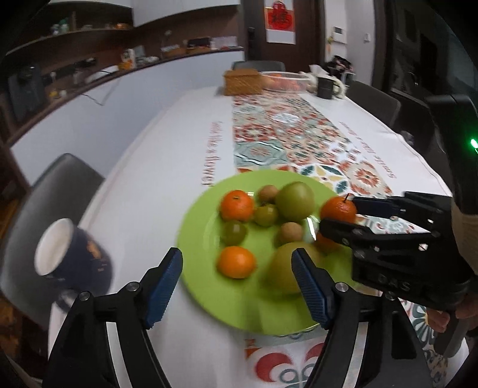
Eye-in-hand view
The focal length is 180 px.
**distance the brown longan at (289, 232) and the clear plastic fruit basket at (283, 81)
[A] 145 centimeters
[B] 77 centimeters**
B

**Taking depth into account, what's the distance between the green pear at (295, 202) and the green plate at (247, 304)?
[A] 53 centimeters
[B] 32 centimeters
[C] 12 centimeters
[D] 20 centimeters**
C

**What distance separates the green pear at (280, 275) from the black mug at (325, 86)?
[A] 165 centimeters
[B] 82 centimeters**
B

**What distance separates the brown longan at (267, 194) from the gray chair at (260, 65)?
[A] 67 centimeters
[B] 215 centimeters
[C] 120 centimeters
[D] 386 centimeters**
C

